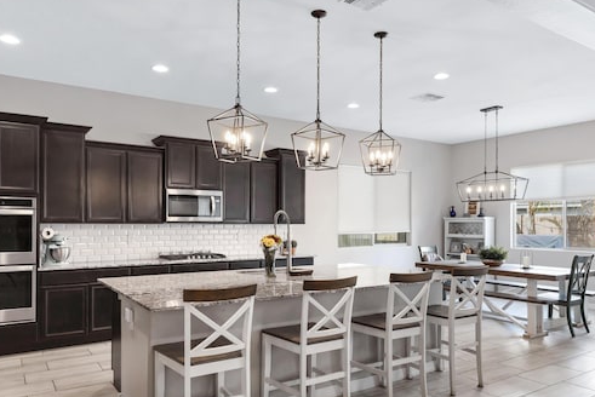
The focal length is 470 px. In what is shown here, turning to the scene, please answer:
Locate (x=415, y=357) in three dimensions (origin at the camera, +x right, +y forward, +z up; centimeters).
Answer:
(88, 352, -120)

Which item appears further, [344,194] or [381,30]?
[344,194]

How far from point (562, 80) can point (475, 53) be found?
152 cm

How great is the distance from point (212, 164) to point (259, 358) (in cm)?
348

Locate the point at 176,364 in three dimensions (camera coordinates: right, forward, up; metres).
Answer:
(-0.67, 2.59, -0.92)

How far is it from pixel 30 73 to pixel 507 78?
5.22 meters

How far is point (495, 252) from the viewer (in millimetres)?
6637

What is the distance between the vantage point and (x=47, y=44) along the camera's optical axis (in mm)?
4416

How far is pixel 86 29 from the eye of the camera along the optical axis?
13.4 feet

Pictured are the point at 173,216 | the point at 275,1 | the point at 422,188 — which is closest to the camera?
the point at 275,1

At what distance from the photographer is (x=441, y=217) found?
952 centimetres

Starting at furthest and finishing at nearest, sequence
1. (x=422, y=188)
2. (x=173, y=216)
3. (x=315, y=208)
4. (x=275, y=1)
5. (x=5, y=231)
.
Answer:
(x=422, y=188), (x=315, y=208), (x=173, y=216), (x=5, y=231), (x=275, y=1)

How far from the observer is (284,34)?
4214mm

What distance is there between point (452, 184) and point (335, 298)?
6.69 metres

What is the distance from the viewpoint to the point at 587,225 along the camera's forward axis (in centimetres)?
761

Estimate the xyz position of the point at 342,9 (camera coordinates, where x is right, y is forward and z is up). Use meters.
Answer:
(0.34, 3.72, 1.45)

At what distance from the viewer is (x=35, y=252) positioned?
4839mm

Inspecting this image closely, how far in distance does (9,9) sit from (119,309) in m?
2.46

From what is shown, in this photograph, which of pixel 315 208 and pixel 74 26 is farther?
pixel 315 208

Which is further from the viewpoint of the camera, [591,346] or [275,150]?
[275,150]

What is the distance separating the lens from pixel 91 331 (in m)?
5.14

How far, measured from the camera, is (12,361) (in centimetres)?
454

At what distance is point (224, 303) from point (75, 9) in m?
2.60
